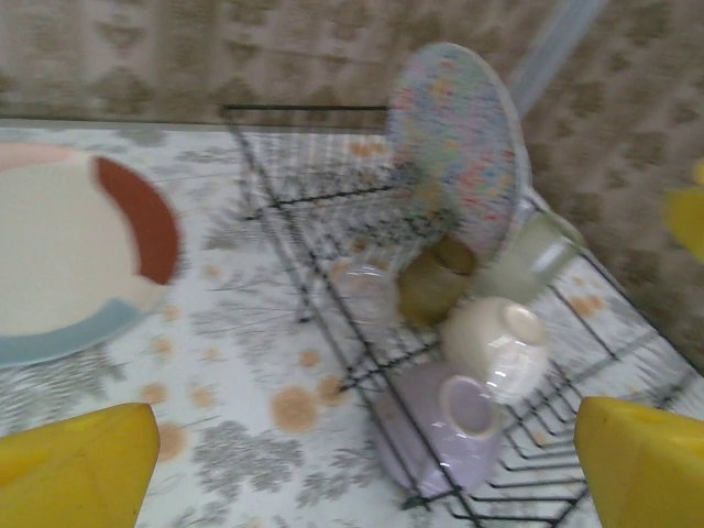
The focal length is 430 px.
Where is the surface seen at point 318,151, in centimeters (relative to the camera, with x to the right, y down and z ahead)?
(-5.6, -16.9, 63.8)

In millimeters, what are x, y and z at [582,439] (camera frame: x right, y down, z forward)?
(48, 37, 91)

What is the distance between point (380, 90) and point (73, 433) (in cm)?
72.0

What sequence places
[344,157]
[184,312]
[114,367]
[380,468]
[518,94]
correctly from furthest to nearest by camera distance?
[518,94], [344,157], [184,312], [380,468], [114,367]

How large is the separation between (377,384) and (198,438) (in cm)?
16.9

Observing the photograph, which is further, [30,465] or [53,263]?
[53,263]

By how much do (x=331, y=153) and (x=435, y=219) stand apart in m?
0.21

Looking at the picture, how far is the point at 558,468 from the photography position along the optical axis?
43.8cm

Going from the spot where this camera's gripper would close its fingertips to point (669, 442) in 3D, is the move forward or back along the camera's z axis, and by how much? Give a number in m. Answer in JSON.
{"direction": "back", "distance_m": 0.025}

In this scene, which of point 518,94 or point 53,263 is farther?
point 518,94

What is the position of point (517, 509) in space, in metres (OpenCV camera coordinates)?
(0.150, 0.227, 0.393)

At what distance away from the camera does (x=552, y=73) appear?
0.81 m

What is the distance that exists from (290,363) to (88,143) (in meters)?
0.35

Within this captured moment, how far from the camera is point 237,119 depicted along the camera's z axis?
0.63 meters

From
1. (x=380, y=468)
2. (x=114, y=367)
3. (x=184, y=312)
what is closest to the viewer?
(x=114, y=367)

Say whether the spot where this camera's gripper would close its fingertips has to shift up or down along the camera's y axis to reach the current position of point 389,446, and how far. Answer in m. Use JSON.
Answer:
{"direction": "down", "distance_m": 0.103}

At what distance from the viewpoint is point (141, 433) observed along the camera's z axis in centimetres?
8.9

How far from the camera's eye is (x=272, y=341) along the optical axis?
16.20 inches

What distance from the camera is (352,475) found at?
0.36 m

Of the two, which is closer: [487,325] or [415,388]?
[415,388]

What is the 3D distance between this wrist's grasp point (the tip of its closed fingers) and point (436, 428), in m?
0.25

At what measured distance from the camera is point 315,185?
0.58m

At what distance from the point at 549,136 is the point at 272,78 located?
0.55m

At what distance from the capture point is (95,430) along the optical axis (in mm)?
78

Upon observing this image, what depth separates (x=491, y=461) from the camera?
1.085 feet

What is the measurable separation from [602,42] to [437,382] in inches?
28.04

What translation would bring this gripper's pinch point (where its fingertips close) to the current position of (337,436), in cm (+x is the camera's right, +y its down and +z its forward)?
(-1.8, 11.6, 28.2)
